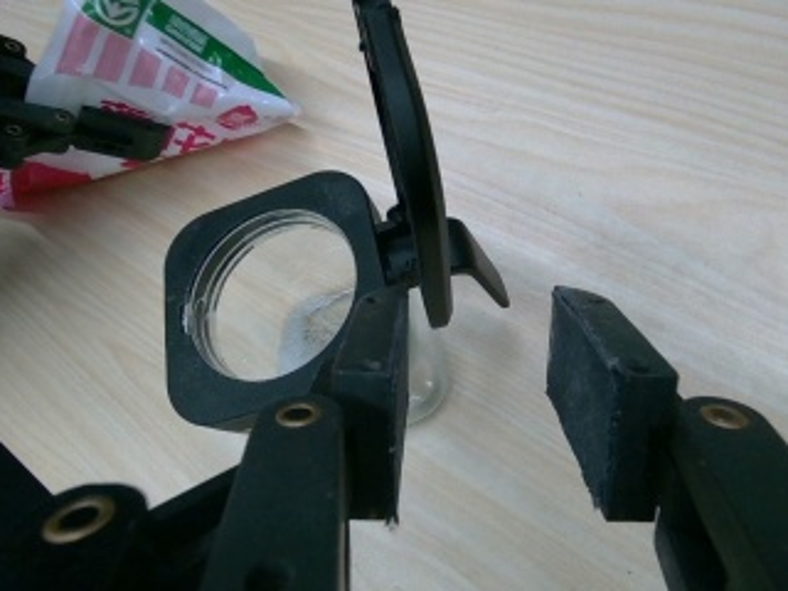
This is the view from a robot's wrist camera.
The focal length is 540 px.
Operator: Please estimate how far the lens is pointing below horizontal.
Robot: 62 deg
